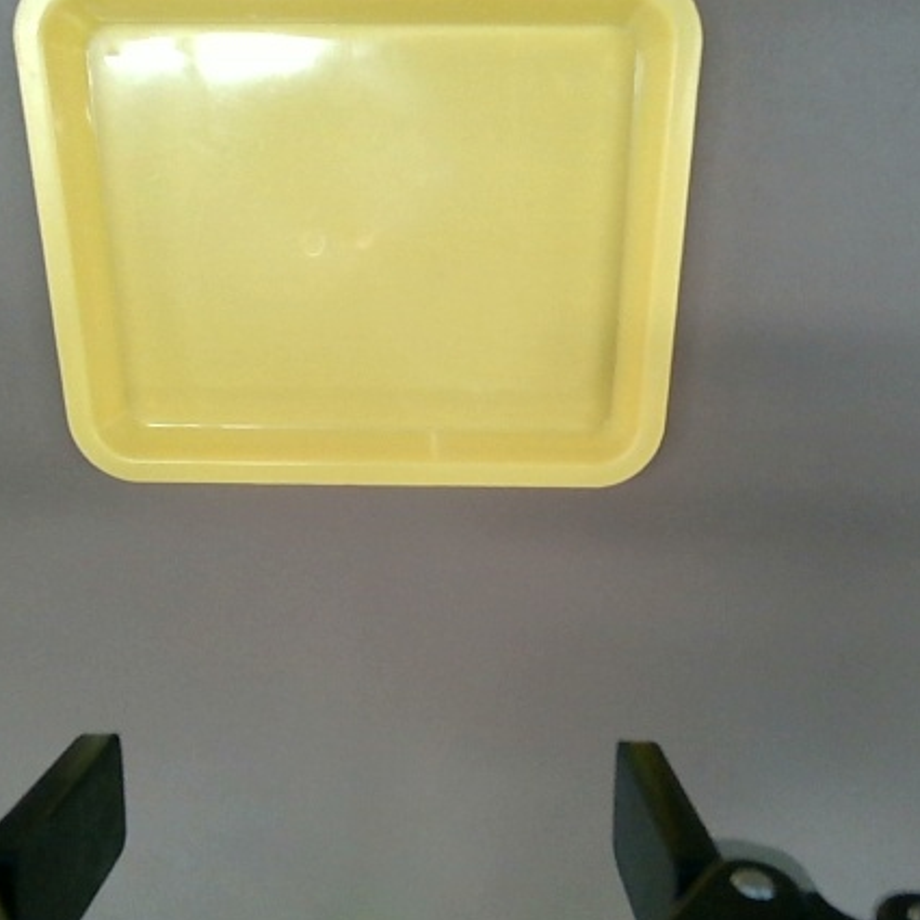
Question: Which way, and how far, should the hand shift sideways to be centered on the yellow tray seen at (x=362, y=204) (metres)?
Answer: 0.024 to the left

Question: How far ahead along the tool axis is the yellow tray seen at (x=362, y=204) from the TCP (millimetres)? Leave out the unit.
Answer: 312

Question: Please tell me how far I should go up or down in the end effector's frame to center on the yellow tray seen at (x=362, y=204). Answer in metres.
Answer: 0.159 up

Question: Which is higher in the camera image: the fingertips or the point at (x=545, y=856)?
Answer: the fingertips

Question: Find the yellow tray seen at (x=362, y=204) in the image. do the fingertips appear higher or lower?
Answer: lower

